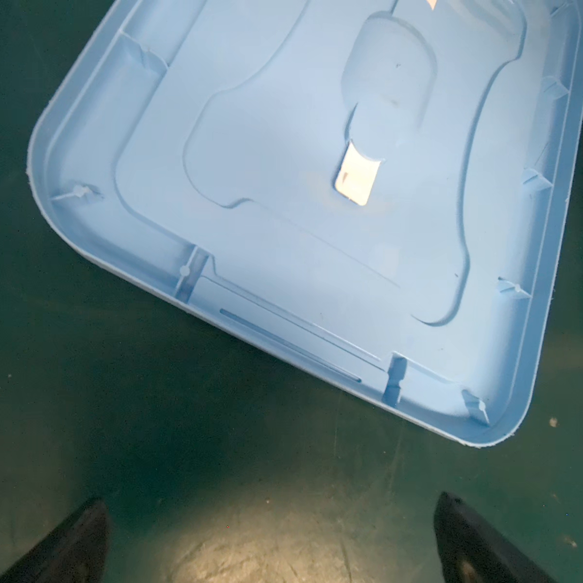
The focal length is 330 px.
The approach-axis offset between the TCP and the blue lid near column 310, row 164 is 11.0 cm.
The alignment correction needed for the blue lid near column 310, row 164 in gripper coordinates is 2.2 cm to the right and 7.9 cm up.
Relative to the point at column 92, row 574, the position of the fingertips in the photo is higher.
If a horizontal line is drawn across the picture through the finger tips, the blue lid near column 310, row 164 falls above it.
